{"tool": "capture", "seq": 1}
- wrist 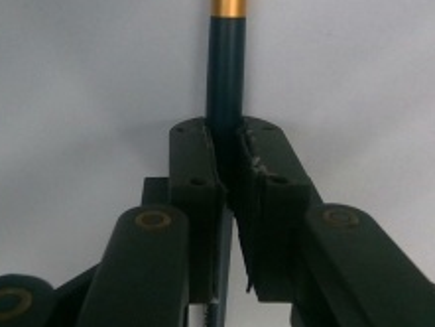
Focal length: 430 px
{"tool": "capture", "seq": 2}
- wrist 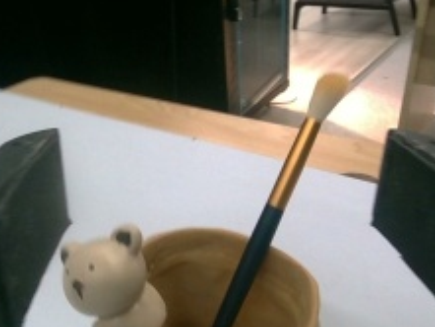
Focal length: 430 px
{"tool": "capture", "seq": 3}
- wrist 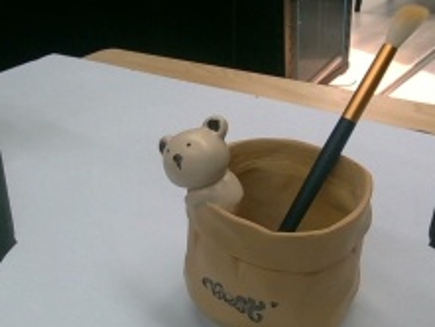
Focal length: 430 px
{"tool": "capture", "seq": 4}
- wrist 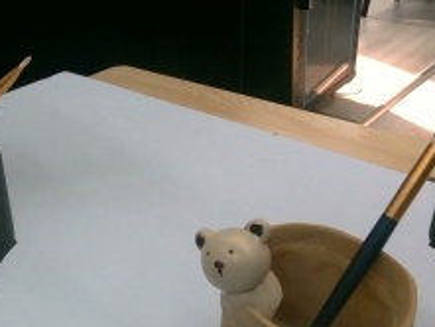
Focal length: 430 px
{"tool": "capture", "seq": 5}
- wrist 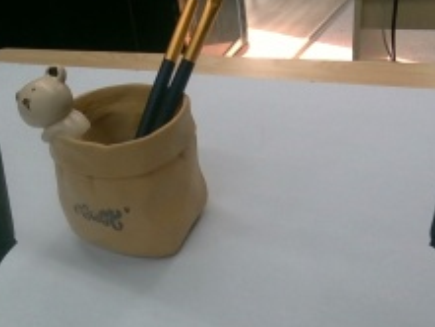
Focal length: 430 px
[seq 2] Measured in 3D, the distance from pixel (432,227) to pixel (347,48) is 297.1 centimeters.
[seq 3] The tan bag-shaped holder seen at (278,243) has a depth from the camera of 15.7 centimeters.
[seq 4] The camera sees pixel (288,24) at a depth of 150.2 centimeters.
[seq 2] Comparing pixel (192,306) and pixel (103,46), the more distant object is pixel (103,46).
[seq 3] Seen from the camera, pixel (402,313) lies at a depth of 21.0 centimeters.
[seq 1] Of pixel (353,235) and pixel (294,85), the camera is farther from pixel (294,85).
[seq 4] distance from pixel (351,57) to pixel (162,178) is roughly 191.7 centimeters
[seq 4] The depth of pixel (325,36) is 180.1 centimeters.
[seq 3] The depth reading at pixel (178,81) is 51.6 centimeters.
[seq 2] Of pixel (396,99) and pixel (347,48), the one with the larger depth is pixel (347,48).
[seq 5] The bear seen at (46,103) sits 20.1 centimeters from the camera.
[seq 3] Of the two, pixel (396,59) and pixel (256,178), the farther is pixel (396,59).
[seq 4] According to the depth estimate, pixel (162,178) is 39.3 centimeters from the camera.
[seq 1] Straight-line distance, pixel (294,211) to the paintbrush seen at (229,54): 3.8 centimeters.
